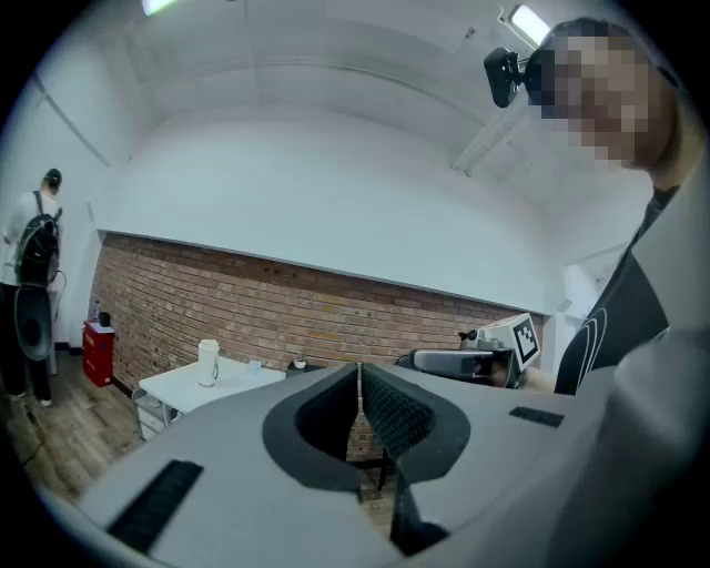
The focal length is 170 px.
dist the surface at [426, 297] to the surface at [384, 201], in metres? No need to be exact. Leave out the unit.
0.76
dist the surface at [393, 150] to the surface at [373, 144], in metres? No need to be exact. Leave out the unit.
0.18
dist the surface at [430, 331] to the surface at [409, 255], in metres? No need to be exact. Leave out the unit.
0.57
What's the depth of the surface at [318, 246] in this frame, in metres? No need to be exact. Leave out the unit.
0.96
